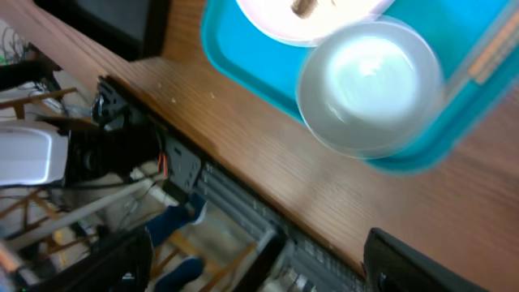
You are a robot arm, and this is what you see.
Input: What side-to-side motion aligns the claw with the black tray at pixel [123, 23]? Reply in plain English.
Output: For the black tray: 212 millimeters to the left.
Input: How deep is the black tray relative to the fingertips, in the gripper's pointing direction? Reply in plain English.
Output: 377 millimeters or so.
